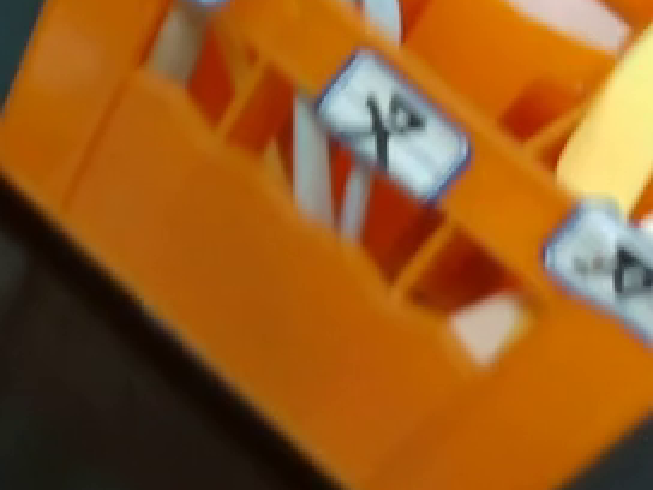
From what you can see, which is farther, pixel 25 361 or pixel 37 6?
pixel 37 6

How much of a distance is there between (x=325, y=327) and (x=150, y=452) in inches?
2.42

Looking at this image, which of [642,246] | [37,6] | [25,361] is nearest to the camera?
[642,246]

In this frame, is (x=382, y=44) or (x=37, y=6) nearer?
(x=382, y=44)

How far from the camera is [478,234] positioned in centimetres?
36.0

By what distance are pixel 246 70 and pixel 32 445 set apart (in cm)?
11.7

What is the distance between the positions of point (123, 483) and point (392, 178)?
0.116 m

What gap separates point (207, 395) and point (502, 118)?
0.384 ft

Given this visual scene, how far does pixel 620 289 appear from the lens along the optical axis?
347mm

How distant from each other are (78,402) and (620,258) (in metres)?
0.156

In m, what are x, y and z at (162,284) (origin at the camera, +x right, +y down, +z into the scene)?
(-0.048, 0.012, 0.428)

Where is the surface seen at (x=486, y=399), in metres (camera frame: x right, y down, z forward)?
(0.042, 0.041, 0.390)

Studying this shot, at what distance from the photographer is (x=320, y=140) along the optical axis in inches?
15.16

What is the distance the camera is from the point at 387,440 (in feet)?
1.357

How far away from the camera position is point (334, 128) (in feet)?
1.173

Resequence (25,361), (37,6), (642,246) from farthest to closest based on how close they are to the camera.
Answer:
(37,6) > (25,361) > (642,246)

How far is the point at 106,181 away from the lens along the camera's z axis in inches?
16.50

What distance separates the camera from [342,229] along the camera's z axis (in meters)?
0.390

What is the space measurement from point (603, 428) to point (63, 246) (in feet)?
0.558

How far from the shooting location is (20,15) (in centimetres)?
49.5

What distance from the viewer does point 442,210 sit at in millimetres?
360

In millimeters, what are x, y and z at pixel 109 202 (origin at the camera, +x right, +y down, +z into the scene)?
(-63, -13, 423)

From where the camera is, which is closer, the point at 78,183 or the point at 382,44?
the point at 382,44
